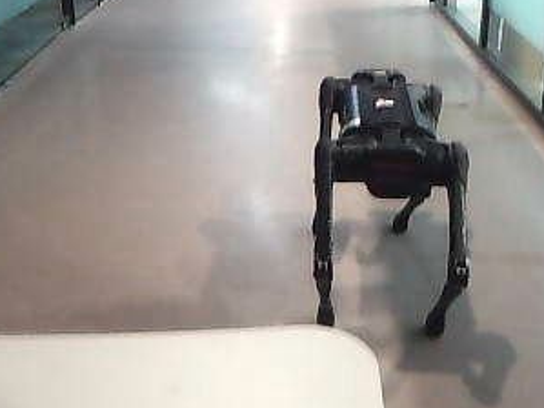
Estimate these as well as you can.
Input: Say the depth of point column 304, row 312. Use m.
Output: 2.065 meters
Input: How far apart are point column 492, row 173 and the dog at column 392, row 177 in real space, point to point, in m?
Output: 1.196 meters
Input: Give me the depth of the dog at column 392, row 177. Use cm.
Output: 181.2 centimeters
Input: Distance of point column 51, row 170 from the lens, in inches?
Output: 114.5 inches
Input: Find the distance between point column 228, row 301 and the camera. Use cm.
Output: 210.8 centimeters
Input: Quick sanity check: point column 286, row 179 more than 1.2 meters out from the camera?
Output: yes
